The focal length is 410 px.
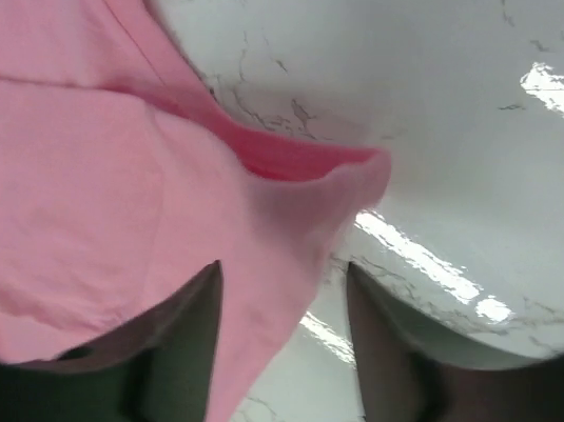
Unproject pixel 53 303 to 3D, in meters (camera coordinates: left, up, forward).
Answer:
(0.177, -0.072, 0.318)

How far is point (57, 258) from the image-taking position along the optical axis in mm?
293

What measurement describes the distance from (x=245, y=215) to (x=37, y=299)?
0.226 m

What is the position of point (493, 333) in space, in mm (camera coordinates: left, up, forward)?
(-95, -55, 181)

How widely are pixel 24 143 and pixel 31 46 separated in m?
0.063

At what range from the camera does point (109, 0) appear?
20.2 centimetres

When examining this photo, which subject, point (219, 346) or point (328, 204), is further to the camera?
point (219, 346)

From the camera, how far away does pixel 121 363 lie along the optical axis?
0.064m

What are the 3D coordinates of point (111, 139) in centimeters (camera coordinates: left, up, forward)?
(9.6, 4.0, 23.3)

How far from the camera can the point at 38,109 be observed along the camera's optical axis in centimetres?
24.8

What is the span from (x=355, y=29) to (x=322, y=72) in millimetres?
21

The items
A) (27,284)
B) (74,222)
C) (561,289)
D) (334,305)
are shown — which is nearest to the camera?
(561,289)

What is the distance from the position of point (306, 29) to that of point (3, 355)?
0.408 meters

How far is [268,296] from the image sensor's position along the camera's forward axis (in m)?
0.217

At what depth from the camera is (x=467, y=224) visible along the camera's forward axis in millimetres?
169

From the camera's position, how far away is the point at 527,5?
0.447 ft

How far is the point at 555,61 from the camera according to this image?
138 millimetres

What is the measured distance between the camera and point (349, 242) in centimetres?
19.5

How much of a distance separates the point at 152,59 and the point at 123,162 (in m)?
0.062

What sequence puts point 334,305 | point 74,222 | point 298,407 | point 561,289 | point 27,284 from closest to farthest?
point 561,289 → point 334,305 → point 298,407 → point 74,222 → point 27,284

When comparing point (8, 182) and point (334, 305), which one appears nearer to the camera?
point (334, 305)

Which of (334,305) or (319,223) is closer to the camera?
(319,223)

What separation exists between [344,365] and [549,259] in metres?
0.116
